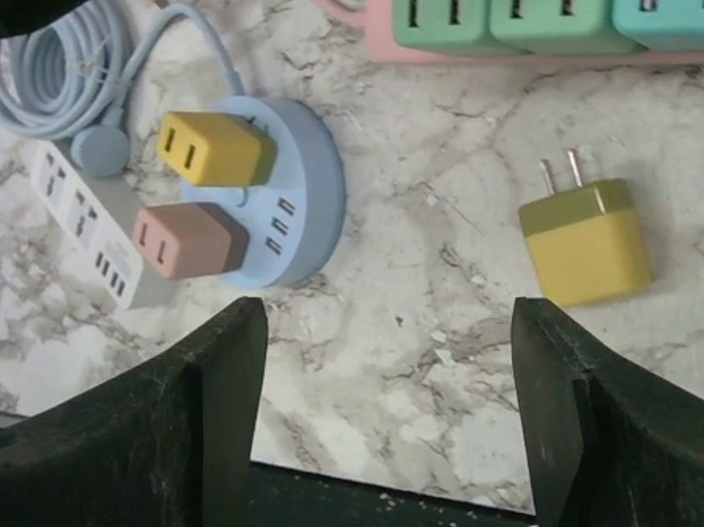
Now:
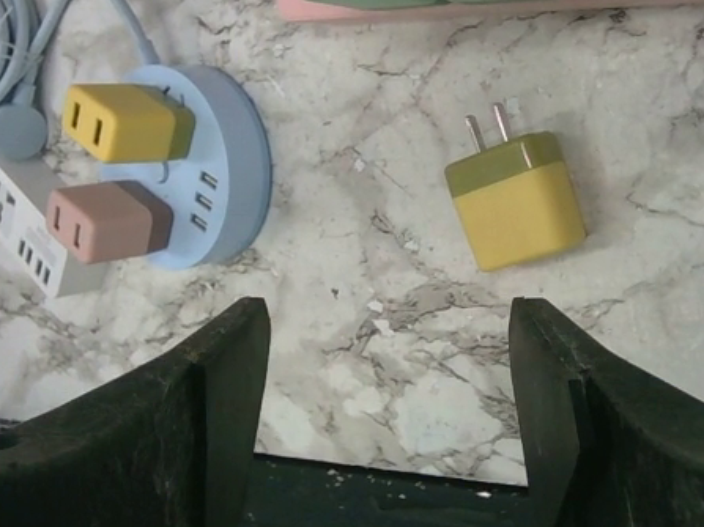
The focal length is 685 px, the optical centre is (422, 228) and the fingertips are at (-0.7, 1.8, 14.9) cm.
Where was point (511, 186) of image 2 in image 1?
[583, 228]
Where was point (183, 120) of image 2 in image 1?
[267, 149]
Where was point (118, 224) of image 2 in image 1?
[200, 243]
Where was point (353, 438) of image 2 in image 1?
[408, 463]
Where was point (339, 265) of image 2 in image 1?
[405, 294]
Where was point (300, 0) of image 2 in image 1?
[393, 46]
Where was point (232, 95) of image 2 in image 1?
[312, 127]
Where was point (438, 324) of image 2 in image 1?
[500, 358]
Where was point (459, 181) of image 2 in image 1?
[531, 221]
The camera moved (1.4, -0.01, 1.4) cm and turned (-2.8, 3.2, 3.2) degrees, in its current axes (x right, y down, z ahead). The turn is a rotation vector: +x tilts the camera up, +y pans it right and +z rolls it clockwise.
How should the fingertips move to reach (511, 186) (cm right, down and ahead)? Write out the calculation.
In image 1: (583, 228)
Lens distortion: small
With the camera's turn undone = (583, 228) rotated by (2.8, -3.2, -3.2) degrees = (542, 187)
Shift in x = 542 - 511 = 31 px
Pixels from centre = 542 - 422 = 120 px
Depth = (focal length * move right - pixels from centre * move ahead) / shift = (685 * 1.4 - 120 * 1.4) / 31 = (959 - 168) / 31 = 791 / 31 = 25.5 cm
Right of the camera = (x - centre x) * depth / focal length = (511 - 422) * 25.5 / 685 = 3.3 cm
Down from the camera = (y - centre y) * depth / focal length = (186 - 228) * 25.5 / 685 = -1.6 cm
Offset = (right, down, depth) - fingertips = (3.3, -1.6, 25.5) - (-0.7, 1.8, 14.9) = (4.0, -3.4, 10.6) cm
Would the fingertips close on that exact spot? no
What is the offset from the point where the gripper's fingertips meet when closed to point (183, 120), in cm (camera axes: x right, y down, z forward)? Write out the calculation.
In image 1: (267, 149)
Lens distortion: small
With the camera's turn undone = (267, 149) rotated by (2.8, -3.2, -3.2) degrees = (220, 124)
Shift in x = 220 - 183 = 37 px
Pixels from centre = 220 - 422 = -202 px
Depth = (focal length * move right - pixels from centre * move ahead) / shift = (685 * 1.4 - (-202) * 1.4) / 37 = (959 - (-282.8)) / 37 = 1241.8 / 37 = 33.6 cm
Right of the camera = (x - centre x) * depth / focal length = (183 - 422) * 33.6 / 685 = -11.7 cm
Down from the camera = (y - centre y) * depth / focal length = (120 - 228) * 33.6 / 685 = -5.3 cm
Offset = (right, down, depth) - fingertips = (-11.7, -5.3, 33.6) - (-0.7, 1.8, 14.9) = (-11.0, -7.1, 18.7) cm
Would the fingertips close on that exact spot? no
